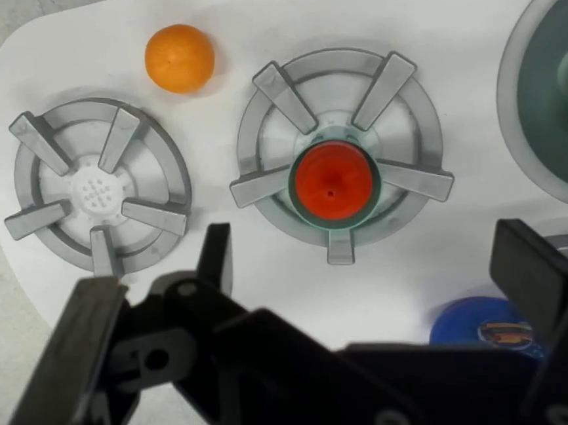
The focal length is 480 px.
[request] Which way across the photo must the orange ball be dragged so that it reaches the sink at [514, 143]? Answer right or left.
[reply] Right
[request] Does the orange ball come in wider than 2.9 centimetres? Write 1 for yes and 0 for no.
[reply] 1
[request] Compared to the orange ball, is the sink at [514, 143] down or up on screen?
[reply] Down
